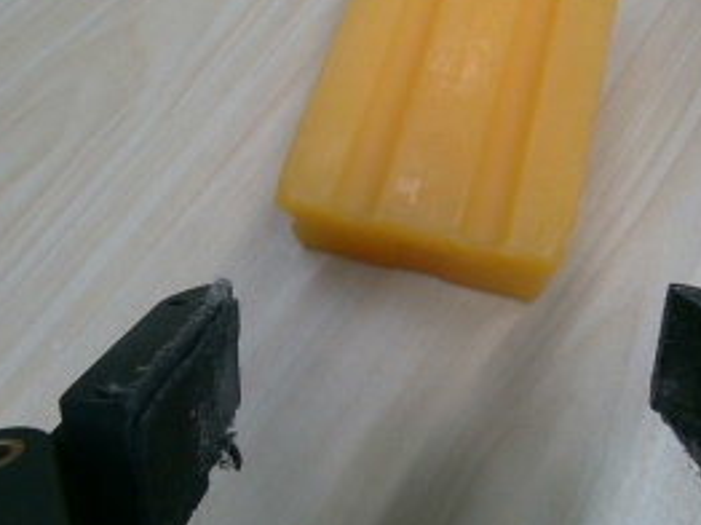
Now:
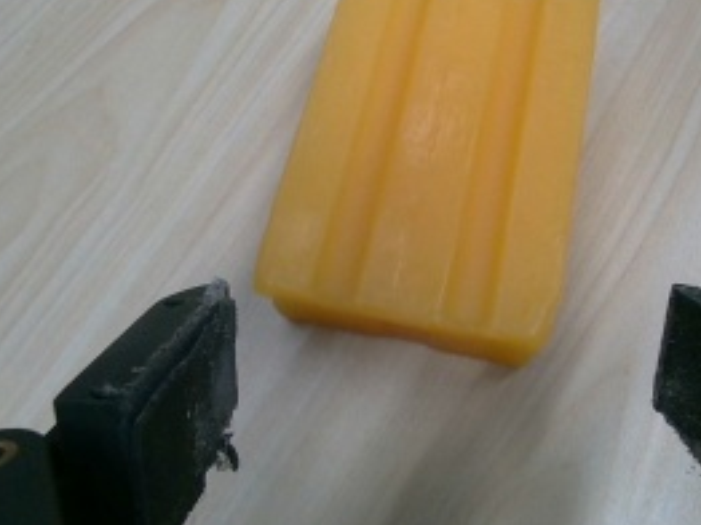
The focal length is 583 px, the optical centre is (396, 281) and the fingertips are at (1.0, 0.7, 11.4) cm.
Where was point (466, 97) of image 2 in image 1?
[492, 34]
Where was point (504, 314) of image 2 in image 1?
[520, 235]
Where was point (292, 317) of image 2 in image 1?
[309, 243]
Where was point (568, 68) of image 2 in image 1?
[592, 11]
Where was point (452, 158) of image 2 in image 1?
[476, 89]
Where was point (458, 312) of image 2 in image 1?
[475, 232]
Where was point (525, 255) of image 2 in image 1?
[543, 181]
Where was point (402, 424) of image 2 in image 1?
[411, 353]
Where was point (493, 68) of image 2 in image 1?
[519, 8]
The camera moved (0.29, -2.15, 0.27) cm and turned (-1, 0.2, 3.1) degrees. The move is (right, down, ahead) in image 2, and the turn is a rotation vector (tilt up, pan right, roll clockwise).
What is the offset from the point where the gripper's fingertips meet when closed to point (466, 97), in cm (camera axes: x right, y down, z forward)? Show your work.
In image 1: (492, 34)
Lens distortion: small
Without the rotation = (492, 34) rotated by (1, -0.2, -3.1) degrees = (477, 17)
Disparity in y = 17 - 97 = -80 px
Pixels from centre = 17 - 281 = -264 px
Depth = (focal length × move down - pixels from centre × move ahead) / disparity = (583 × (-2.15) - (-264) × 0.27) / (-80) = (-1253.45 - (-71.28)) / (-80) = -1182.17 / (-80) = 14.8 cm
Right of the camera = (x - centre x) × depth / focal length = (466 - 396) × 14.8 / 583 = 1.8 cm
Down from the camera = (y - centre y) × depth / focal length = (97 - 281) × 14.8 / 583 = -4.7 cm
From the fingertips = (right, down, depth) - fingertips = (1.8, -4.7, 14.8) - (1.0, 0.7, 11.4) = (0.8, -5.4, 3.4) cm
If I closed now, would that point be between the fingertips? no
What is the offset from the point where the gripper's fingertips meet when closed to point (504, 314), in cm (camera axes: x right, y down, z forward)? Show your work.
In image 1: (520, 235)
Lens distortion: small
Without the rotation = (520, 235) rotated by (1, -0.2, -3.1) degrees = (515, 218)
Disparity in y = 218 - 314 = -96 px
Pixels from centre = 218 - 281 = -63 px
Depth = (focal length × move down - pixels from centre × move ahead) / disparity = (583 × (-2.15) - (-63) × 0.27) / (-96) = (-1253.45 - (-17.01)) / (-96) = -1236.44 / (-96) = 12.9 cm
Right of the camera = (x - centre x) × depth / focal length = (504 - 396) × 12.9 / 583 = 2.4 cm
Down from the camera = (y - centre y) × depth / focal length = (314 - 281) × 12.9 / 583 = 0.7 cm
From the fingertips = (right, down, depth) - fingertips = (2.4, 0.7, 12.9) - (1.0, 0.7, 11.4) = (1.4, 0.0, 1.5) cm
If I closed now, would that point be between the fingertips? maybe
